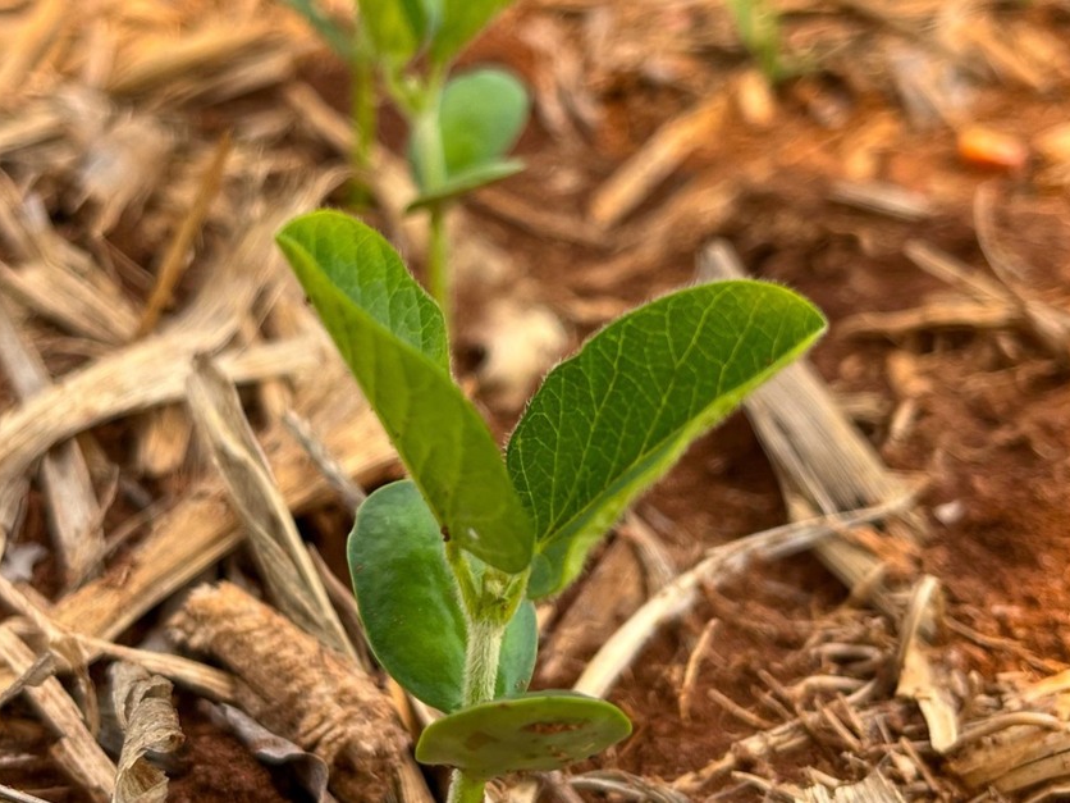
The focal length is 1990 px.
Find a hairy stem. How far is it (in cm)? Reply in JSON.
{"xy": [431, 183], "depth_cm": 29.8}
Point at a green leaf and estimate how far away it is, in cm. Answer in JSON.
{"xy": [411, 382], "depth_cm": 18.5}
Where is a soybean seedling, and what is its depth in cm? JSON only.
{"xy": [519, 498], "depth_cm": 19.8}
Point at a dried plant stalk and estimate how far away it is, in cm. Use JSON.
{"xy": [137, 575], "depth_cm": 25.3}
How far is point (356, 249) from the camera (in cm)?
19.6
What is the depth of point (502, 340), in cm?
31.8
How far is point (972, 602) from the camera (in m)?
0.254
